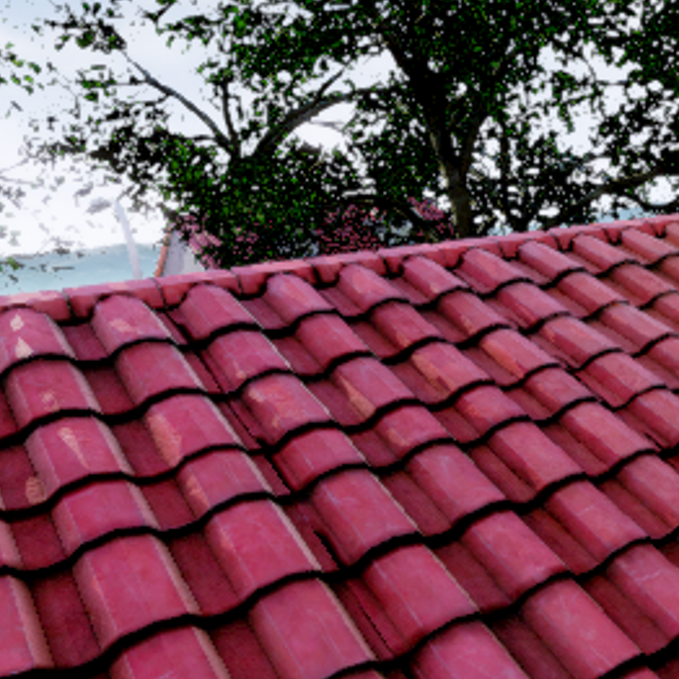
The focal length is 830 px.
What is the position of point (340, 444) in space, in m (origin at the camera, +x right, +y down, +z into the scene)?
(0.04, 0.52, 4.15)

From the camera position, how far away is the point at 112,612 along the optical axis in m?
3.29

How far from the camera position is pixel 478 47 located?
43.7ft

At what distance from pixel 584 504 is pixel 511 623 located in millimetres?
779

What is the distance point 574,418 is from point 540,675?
1680 mm

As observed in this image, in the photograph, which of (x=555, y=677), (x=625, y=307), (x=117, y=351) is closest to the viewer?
(x=555, y=677)

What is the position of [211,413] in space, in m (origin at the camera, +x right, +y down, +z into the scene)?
(-0.58, 0.37, 4.32)

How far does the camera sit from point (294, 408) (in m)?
4.35

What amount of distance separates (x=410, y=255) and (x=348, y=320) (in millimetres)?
947

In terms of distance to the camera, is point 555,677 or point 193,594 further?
point 193,594

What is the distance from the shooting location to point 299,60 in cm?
1970

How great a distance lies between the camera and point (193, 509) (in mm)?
3835

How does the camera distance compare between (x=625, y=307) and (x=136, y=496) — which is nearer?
(x=136, y=496)

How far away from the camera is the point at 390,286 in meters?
5.60

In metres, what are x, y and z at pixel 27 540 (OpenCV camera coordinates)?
(-1.20, 0.82, 3.67)

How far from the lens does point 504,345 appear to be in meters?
5.07

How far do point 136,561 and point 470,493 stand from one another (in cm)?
145

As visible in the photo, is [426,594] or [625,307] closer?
[426,594]

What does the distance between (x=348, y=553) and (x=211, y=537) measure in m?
0.58

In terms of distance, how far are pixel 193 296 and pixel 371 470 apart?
180cm

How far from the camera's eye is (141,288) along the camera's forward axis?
5.30 metres

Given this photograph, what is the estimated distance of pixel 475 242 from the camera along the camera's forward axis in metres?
6.35

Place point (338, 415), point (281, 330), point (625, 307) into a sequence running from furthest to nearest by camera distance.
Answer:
point (625, 307) > point (281, 330) > point (338, 415)
